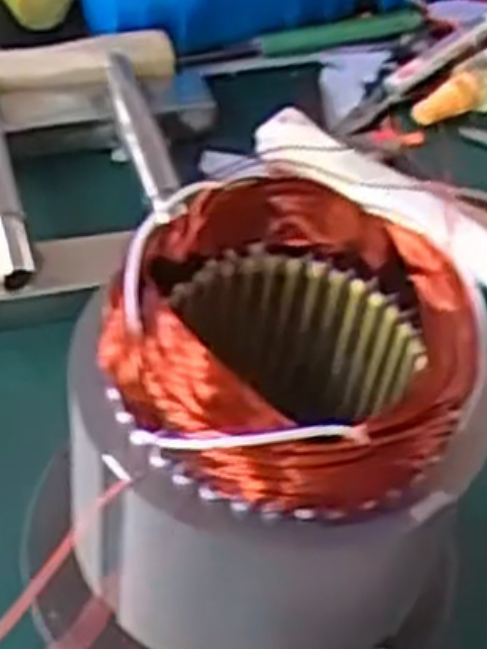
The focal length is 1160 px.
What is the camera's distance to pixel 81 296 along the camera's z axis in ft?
2.026

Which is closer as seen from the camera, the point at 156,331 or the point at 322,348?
the point at 156,331

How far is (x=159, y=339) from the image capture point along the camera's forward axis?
39.2 cm

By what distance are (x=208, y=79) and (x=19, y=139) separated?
144 mm

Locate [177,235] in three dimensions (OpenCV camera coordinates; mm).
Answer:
(-24, -32, 432)

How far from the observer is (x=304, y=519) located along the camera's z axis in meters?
0.390

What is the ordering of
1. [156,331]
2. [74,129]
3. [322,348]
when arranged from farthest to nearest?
1. [74,129]
2. [322,348]
3. [156,331]

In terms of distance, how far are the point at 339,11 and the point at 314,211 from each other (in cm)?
45.0

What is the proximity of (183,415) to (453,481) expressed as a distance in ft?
0.321

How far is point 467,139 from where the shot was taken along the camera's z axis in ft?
2.518

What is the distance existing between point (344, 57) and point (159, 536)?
506mm

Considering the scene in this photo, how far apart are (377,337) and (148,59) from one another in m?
0.345

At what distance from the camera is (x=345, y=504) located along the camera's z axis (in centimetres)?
38.5

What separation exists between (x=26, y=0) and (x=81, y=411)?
0.466 metres

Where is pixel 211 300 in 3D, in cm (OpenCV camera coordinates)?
(-1.3, -1.0, 47.1)

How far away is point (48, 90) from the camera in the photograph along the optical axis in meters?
0.736

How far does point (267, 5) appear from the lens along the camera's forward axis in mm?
806

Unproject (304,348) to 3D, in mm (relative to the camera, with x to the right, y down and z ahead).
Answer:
(26, 11, 498)

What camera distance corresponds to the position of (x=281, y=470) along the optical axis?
14.63 inches

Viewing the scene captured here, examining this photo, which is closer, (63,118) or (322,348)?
(322,348)

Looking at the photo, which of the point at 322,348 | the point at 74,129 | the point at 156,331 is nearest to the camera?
the point at 156,331

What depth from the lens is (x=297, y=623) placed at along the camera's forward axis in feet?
1.442
